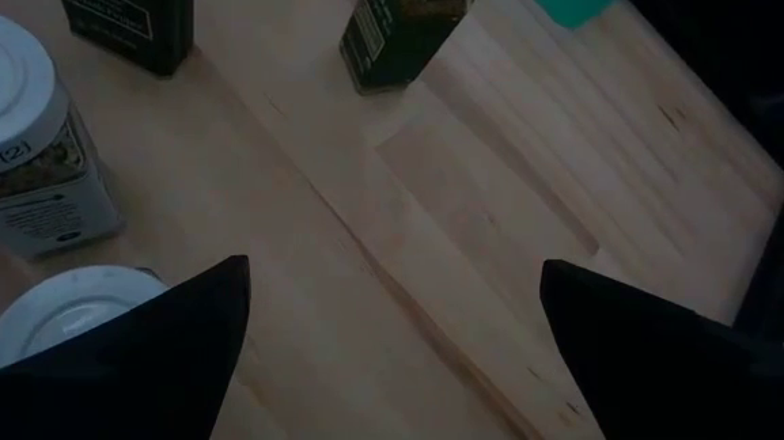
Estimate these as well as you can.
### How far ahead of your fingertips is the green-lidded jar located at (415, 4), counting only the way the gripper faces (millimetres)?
139 millimetres

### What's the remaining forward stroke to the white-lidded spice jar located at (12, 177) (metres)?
0.024 metres

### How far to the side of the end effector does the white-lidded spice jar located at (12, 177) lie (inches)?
left by 4.4 inches

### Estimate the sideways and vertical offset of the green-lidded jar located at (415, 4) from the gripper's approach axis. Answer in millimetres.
right by 15 millimetres, up by 68 millimetres

